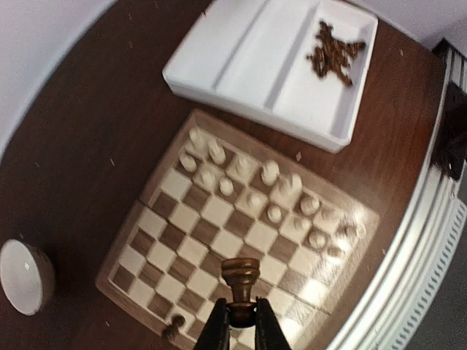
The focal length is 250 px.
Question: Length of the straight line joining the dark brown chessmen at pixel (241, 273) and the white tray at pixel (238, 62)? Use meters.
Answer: 0.340 m.

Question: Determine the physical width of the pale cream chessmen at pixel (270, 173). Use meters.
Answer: 0.021 m.

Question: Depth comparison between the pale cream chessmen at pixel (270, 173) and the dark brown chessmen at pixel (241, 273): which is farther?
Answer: The pale cream chessmen.

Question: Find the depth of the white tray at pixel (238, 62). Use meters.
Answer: 0.352 m.

